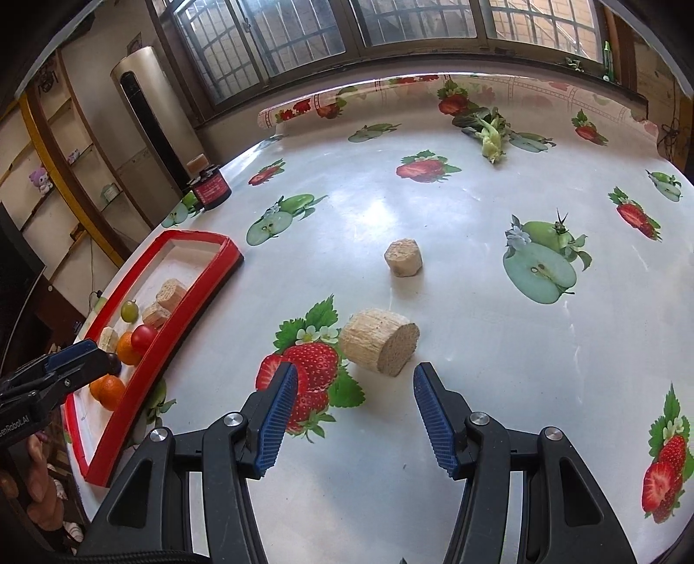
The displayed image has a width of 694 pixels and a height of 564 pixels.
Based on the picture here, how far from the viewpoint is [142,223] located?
152.5cm

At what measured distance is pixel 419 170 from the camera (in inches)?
10.75

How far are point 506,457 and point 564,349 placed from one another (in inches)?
4.13

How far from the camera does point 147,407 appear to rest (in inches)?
6.76

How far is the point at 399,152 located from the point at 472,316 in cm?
26.5

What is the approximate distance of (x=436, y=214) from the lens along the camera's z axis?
0.717ft

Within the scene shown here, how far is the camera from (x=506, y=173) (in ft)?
0.775

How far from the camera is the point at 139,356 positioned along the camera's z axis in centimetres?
20.1

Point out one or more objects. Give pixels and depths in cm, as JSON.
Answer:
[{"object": "large beige cylinder", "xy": [381, 346], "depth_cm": 12.5}, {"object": "dark jar", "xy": [211, 188], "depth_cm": 36.0}, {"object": "smaller beige chunk", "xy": [404, 257], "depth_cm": 17.2}]

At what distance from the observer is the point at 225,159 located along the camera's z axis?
1.730 meters

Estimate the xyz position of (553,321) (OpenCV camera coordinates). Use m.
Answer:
(0.125, 0.014, 0.133)

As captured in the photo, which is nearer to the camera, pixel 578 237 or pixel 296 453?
pixel 296 453

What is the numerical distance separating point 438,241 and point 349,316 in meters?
0.091

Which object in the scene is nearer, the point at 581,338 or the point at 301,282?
the point at 581,338

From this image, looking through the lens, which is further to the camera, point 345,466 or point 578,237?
point 578,237

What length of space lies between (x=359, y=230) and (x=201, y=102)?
2.179 metres

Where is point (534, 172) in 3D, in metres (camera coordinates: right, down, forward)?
(0.205, -0.144, 0.228)

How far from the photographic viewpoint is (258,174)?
415 millimetres
